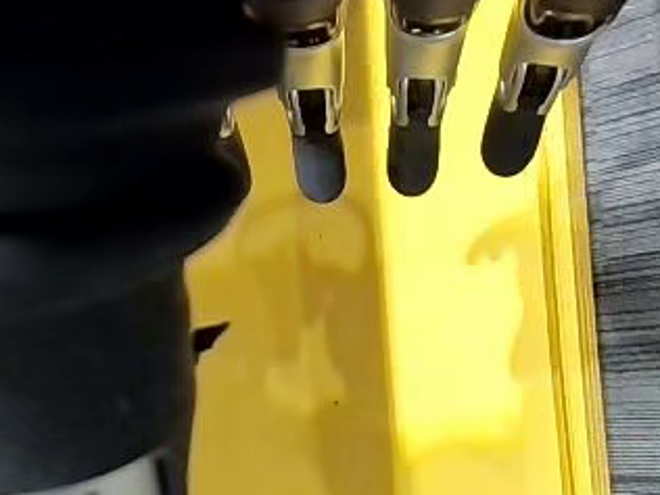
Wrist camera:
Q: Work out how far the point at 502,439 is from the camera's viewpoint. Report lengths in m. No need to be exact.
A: 0.40 m, roughly.
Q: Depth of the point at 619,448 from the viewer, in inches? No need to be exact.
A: About 22 in from the camera.
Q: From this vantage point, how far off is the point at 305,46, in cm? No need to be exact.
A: The point at 305,46 sits about 12 cm away.
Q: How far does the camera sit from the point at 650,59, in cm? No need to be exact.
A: About 54 cm from the camera.
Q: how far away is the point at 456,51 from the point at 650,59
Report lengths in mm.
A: Looks like 501 mm.
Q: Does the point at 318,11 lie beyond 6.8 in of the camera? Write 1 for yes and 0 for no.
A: 0
